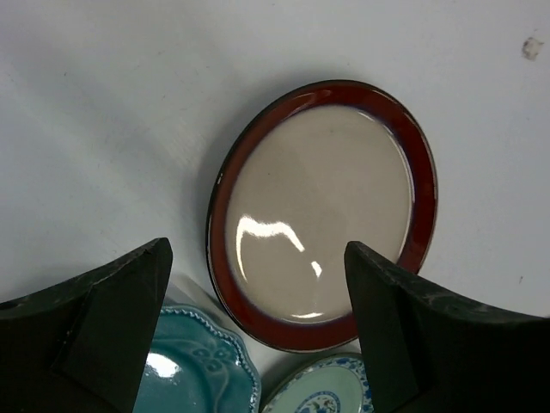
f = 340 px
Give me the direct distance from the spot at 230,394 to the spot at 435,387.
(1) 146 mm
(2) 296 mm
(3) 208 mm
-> 3
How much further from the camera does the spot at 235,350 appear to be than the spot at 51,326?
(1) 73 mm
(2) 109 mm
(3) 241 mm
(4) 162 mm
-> 4
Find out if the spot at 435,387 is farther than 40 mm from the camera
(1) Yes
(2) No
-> 1
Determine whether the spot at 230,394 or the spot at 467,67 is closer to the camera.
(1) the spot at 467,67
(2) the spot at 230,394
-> 2
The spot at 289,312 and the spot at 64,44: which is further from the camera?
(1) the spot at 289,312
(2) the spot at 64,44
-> 1
